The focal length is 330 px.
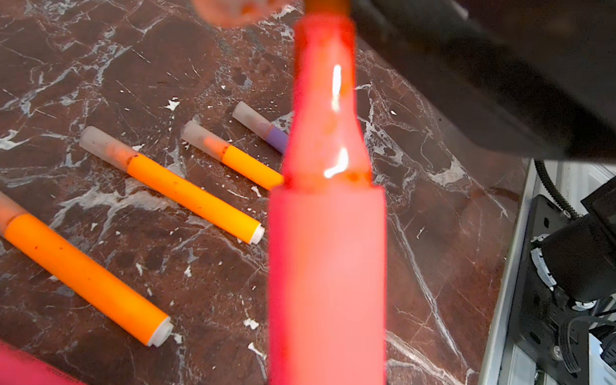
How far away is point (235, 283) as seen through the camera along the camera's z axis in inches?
8.73

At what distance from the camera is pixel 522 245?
0.342 metres

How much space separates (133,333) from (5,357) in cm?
4.9

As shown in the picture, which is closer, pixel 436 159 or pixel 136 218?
pixel 136 218

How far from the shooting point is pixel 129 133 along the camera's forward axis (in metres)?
0.251

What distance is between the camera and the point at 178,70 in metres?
0.301

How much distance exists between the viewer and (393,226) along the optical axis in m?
0.295

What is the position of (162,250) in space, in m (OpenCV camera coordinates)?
(-0.090, 0.033, 0.218)

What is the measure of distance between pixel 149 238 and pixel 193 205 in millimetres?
32

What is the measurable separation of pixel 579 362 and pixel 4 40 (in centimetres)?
51.4

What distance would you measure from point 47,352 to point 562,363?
348mm

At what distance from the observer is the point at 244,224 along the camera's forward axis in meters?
0.231

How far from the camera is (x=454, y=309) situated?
271 mm

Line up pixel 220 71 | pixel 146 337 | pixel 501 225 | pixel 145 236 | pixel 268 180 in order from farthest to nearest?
1. pixel 501 225
2. pixel 220 71
3. pixel 268 180
4. pixel 145 236
5. pixel 146 337

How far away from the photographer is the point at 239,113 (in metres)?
0.288

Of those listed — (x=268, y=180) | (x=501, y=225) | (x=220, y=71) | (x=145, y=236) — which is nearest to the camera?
(x=145, y=236)

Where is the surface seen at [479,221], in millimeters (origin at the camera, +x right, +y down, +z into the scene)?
(179, 27, 337)

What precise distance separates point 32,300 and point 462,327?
27.9 centimetres

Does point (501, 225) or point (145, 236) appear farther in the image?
point (501, 225)

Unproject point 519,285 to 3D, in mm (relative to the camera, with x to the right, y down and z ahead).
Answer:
(196, 79, 302)

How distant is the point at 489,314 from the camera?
281mm

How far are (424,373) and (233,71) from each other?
11.49 inches

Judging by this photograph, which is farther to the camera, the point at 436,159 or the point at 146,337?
the point at 436,159
